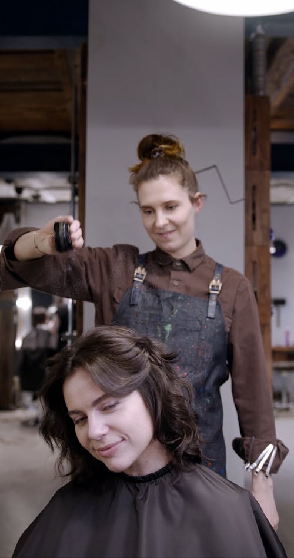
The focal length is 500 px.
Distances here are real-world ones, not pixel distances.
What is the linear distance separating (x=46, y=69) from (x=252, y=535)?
8.89 feet

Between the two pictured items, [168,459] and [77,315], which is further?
[77,315]

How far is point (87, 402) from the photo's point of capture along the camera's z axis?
3.33 feet

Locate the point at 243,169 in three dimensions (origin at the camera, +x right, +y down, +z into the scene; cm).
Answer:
(35, -40, 183)

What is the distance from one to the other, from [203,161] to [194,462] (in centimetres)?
103

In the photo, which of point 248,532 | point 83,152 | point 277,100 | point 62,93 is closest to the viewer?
point 248,532

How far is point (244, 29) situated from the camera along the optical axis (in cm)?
185

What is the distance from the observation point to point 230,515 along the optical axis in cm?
111

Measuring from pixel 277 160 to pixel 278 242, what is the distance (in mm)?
484

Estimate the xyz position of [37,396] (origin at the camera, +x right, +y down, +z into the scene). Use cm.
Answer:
(-25, 27, 115)

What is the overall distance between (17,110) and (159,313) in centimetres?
85

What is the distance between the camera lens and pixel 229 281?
57.1 inches

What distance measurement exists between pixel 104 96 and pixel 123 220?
49cm

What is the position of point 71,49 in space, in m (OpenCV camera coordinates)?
(-0.30, -0.91, 2.00)

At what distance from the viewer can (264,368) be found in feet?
4.79

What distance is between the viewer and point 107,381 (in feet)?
3.34

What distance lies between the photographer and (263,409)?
4.76ft

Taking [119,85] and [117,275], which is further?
[119,85]

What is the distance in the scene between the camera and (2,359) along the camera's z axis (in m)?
1.23

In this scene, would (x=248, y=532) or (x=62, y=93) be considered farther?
(x=62, y=93)

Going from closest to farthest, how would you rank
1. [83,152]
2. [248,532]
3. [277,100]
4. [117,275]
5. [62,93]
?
[248,532] < [117,275] < [83,152] < [62,93] < [277,100]

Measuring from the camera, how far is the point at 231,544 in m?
1.06

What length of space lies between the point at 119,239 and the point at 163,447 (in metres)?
0.69
